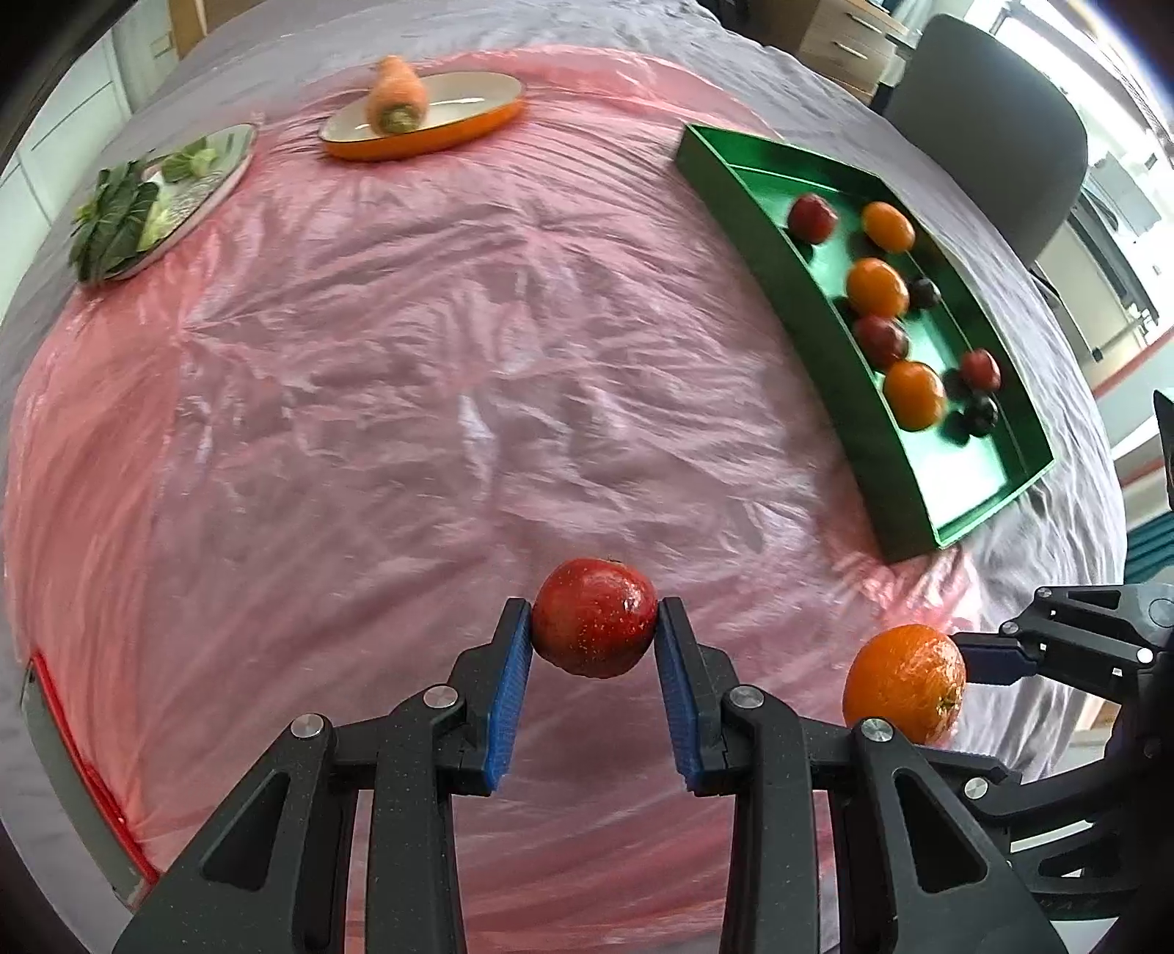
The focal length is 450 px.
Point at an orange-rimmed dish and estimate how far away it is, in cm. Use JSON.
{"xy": [441, 131], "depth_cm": 22.1}
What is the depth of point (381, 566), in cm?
14.7
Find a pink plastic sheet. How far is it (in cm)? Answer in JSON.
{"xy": [367, 381], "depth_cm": 17.0}
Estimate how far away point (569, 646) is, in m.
0.104
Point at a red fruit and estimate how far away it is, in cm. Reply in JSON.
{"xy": [594, 618], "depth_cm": 10.5}
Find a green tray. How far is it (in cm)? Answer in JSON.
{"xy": [776, 241], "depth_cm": 19.5}
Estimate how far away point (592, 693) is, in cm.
14.3
